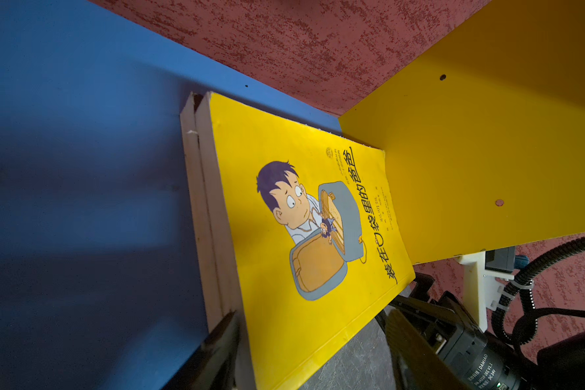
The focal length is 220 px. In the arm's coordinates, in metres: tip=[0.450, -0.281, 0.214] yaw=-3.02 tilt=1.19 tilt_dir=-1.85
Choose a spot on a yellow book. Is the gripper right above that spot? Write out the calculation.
Yellow book: at (301, 221)
Spot straight below the gripper: (284, 327)
Error right in the image ≈ 0.008 m
Error up in the image ≈ 0.053 m
Image right, in the arm's axes = (cos(yaw), sin(yaw)) = (cos(-3.02), sin(-3.02)) = (-0.993, -0.121)
Image up, in the arm's axes = (-sin(yaw), cos(yaw)) = (0.121, -0.993)
Move = error right · image right + error up · image up = 0.008 · (-0.993, -0.121) + 0.053 · (0.121, -0.993) = (-0.002, -0.054) m
Goal = tip + move = (0.450, -0.281) + (-0.002, -0.054) = (0.448, -0.335) m
Length of the move = √((-0.002)² + (-0.054)²) = 0.054 m
Lined up (within 0.02 m)? 0.054 ≥ 0.02, so no
